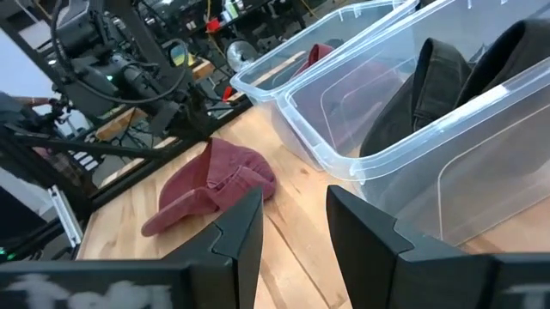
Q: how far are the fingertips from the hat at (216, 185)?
~34.0 cm.

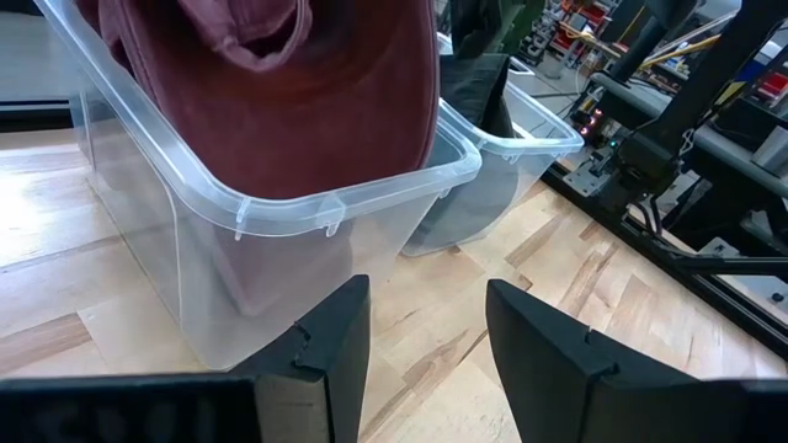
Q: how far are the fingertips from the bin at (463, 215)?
~28.7 cm.

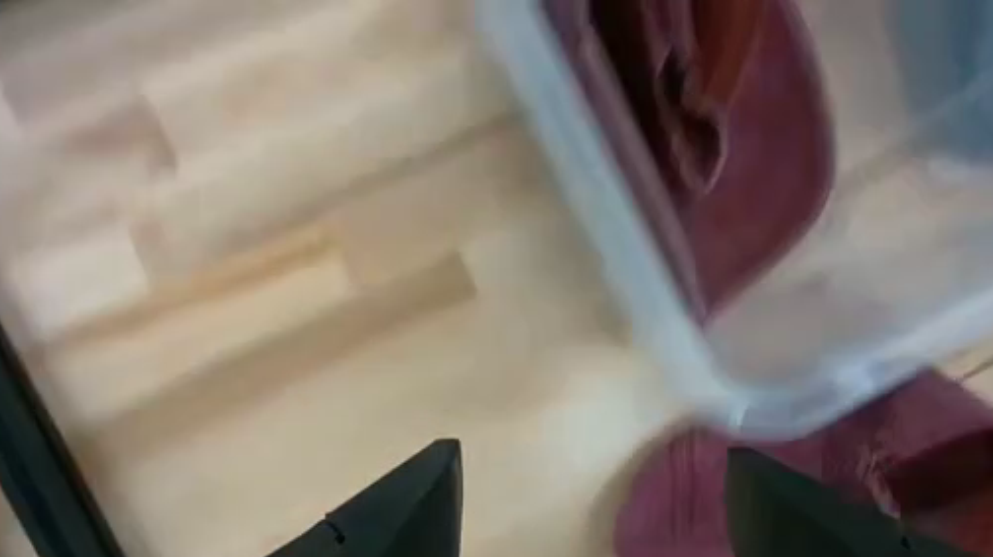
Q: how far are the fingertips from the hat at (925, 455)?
~25.1 cm.

